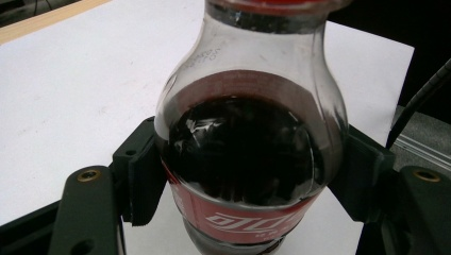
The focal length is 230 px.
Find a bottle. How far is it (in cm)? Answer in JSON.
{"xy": [251, 122], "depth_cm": 6.7}
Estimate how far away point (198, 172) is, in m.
0.071
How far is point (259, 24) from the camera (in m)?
0.056
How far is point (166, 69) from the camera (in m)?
0.311
